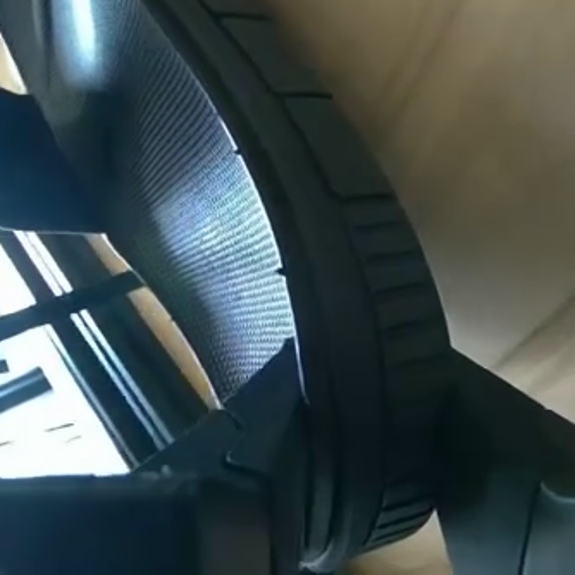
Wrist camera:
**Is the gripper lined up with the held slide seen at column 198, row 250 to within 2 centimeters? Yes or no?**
no

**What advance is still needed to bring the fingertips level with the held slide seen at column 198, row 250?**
Something like 0.059 meters.

